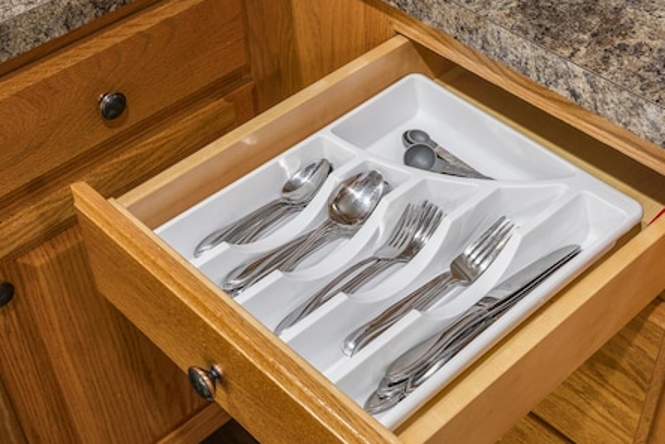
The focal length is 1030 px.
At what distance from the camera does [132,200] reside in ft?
3.10

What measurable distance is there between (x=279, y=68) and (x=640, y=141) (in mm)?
495

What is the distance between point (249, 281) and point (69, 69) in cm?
27

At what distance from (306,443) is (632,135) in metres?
0.39

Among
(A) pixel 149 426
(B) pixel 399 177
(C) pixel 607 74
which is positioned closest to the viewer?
(C) pixel 607 74

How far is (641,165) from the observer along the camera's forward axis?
1.02m

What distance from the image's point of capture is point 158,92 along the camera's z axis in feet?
3.61

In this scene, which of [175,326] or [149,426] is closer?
[175,326]

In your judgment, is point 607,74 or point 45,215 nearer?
point 607,74

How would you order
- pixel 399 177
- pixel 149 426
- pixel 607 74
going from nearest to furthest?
pixel 607 74 → pixel 399 177 → pixel 149 426

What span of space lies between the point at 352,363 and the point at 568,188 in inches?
11.4

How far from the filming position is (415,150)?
1062mm

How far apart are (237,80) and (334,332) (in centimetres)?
41

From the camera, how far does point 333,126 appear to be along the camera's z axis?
1042 mm

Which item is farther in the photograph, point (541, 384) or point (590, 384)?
point (590, 384)

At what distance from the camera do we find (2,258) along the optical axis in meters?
1.06

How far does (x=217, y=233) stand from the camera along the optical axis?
98 centimetres

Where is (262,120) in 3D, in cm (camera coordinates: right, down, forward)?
(-7, -10, 102)

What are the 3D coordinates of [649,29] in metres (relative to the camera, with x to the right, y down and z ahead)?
(0.28, -0.17, 0.90)

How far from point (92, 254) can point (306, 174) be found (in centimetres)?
22

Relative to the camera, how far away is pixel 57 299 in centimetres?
114

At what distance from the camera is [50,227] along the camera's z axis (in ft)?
3.55

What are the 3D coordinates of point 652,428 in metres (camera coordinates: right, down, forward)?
(0.34, 0.22, 1.08)
